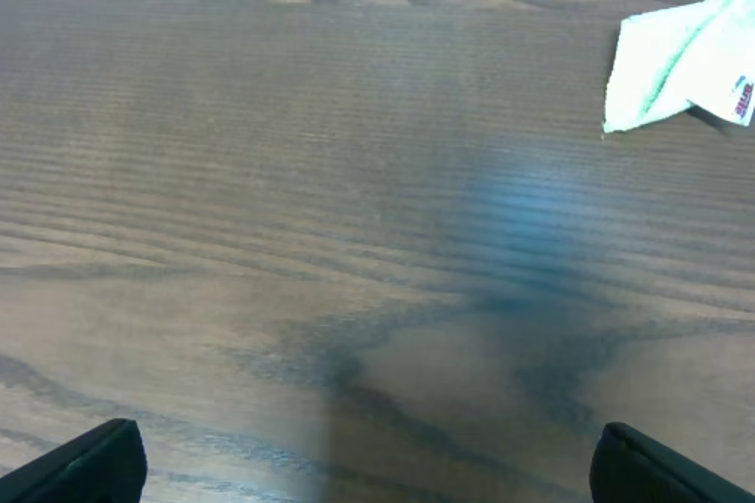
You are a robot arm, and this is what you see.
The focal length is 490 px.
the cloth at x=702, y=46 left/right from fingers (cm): right by 17.8
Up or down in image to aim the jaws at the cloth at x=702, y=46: up
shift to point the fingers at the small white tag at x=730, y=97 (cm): right by 17.8, up by 4.5
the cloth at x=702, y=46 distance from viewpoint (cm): 25.4
